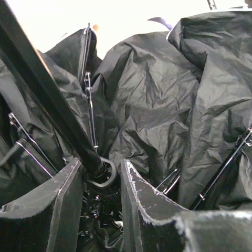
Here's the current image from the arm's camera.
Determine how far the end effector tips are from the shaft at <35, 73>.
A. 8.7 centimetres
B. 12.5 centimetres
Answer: A. 8.7 centimetres
